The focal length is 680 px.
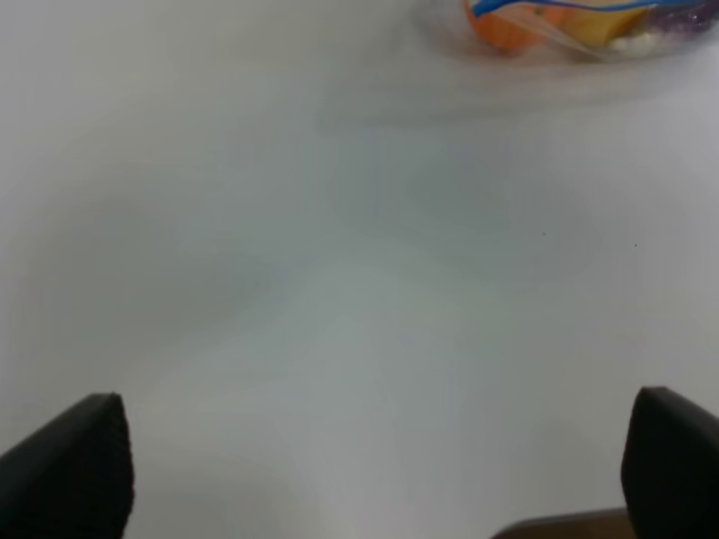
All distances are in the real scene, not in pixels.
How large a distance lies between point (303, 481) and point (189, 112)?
0.840ft

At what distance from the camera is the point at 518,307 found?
0.357 meters

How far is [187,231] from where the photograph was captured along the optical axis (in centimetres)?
38.5

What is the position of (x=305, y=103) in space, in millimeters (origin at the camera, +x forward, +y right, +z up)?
(452, -35, 107)

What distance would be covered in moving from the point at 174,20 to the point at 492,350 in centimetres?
34.2

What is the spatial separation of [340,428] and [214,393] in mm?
63

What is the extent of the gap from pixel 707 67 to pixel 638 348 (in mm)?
248

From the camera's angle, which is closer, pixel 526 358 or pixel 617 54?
pixel 526 358

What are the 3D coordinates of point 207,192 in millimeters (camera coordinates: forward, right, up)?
(403, -89, 43)

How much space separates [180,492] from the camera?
0.298 metres

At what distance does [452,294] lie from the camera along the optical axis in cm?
36.1

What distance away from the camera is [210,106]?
1.474 ft

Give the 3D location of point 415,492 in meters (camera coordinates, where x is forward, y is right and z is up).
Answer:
(0.299, 0.025, -0.099)

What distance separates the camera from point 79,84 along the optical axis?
460 millimetres

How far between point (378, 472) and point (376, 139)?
0.702 feet

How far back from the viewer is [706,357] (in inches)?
13.49

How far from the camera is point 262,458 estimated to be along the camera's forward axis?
30.7cm

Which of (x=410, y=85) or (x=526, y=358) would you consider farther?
(x=410, y=85)

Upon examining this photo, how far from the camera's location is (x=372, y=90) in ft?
1.515

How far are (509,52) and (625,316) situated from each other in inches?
8.82
